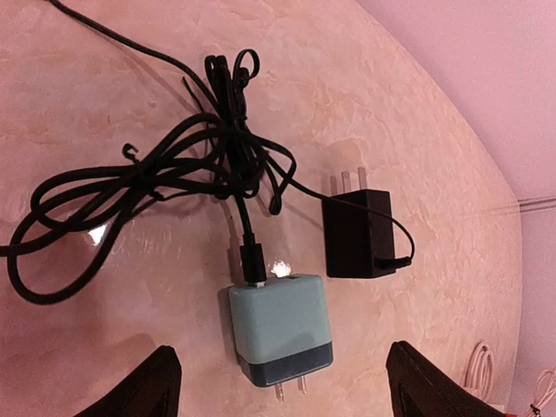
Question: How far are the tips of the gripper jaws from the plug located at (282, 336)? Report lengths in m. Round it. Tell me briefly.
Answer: Close to 0.03m.

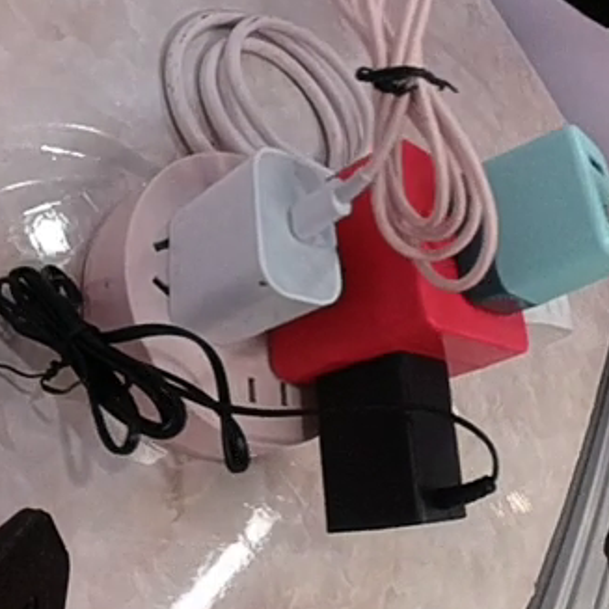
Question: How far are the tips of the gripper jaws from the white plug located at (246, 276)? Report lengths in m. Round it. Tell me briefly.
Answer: Close to 0.08m.

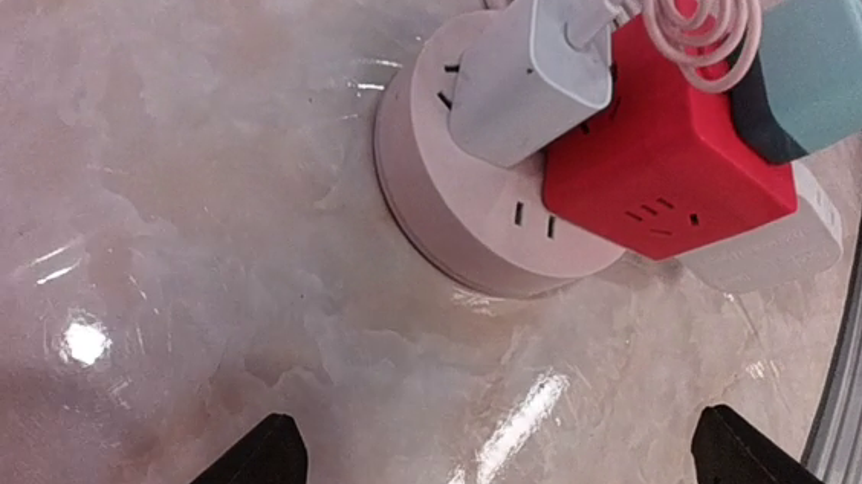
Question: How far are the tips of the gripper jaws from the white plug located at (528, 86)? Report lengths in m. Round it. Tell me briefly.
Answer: Close to 0.08m.

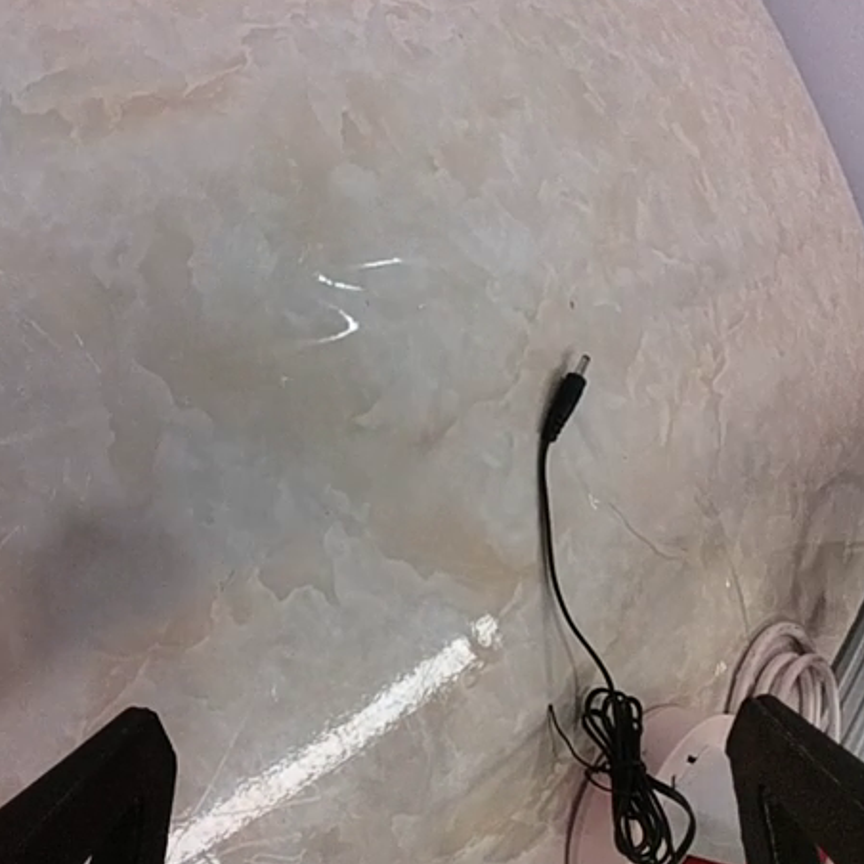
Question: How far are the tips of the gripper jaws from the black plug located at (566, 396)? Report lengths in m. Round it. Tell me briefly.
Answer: Close to 0.16m.

